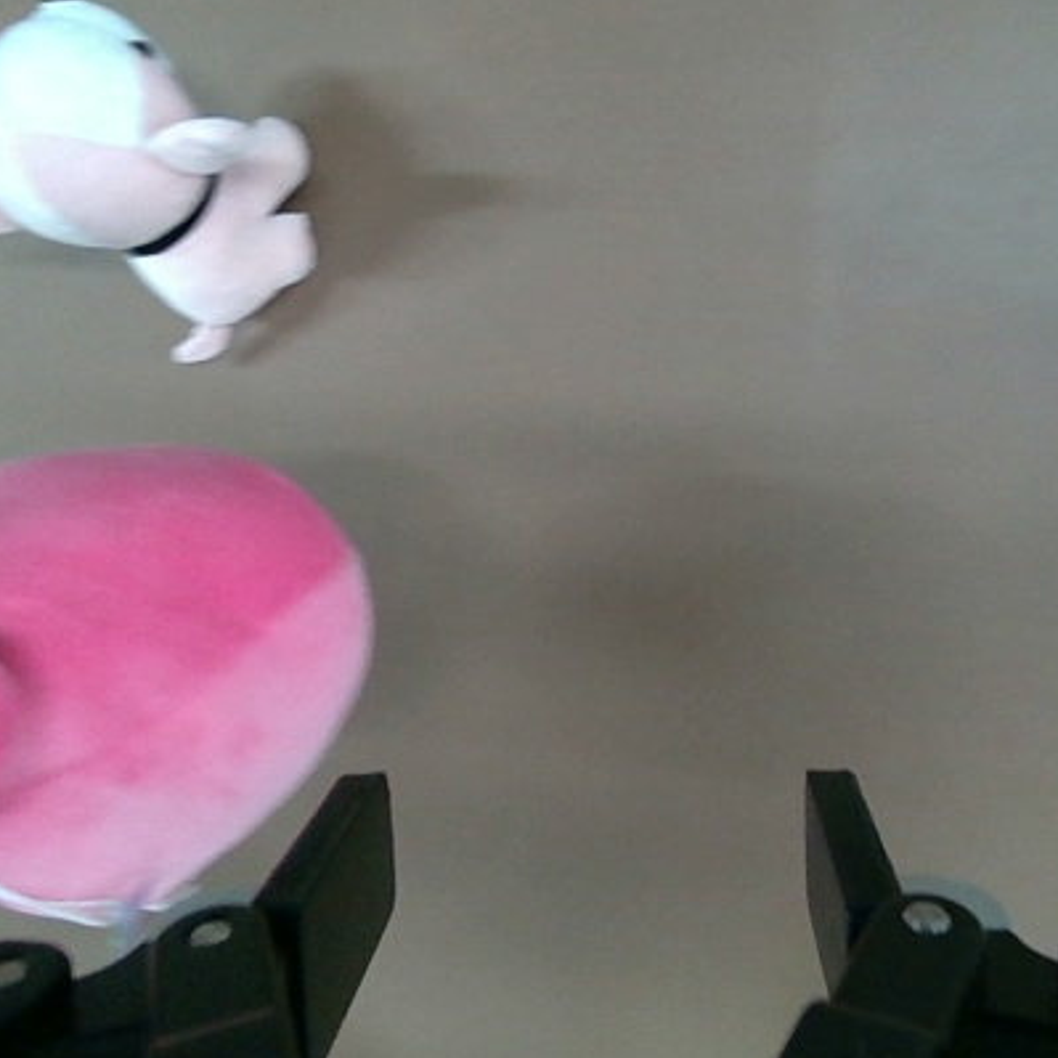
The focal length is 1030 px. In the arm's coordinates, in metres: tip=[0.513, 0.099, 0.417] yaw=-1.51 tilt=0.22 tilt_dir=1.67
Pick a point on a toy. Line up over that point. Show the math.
Toy: at (83, 141)
Spot straight below the gripper: (803, 451)
Gap right in the picture ≈ -0.315 m
Gap up in the picture ≈ 0.159 m
Picture right, in the arm's axes = (cos(yaw), sin(yaw)) = (cos(-1.51), sin(-1.51)) = (0.061, -0.998)
Picture up, in the arm's axes = (-sin(yaw), cos(yaw)) = (0.998, 0.061)
Move = gap right × picture right + gap up × picture up = -0.315 × (0.061, -0.998) + 0.159 × (0.998, 0.061) = (0.139, 0.324) m
Target = tip + move = (0.513, 0.099) + (0.139, 0.324) = (0.652, 0.423) m
Length of the move = √(0.139² + 0.324²) = 0.353 m
Lined up before the move (within 0.02 m)? 0.353 ≥ 0.02, so no
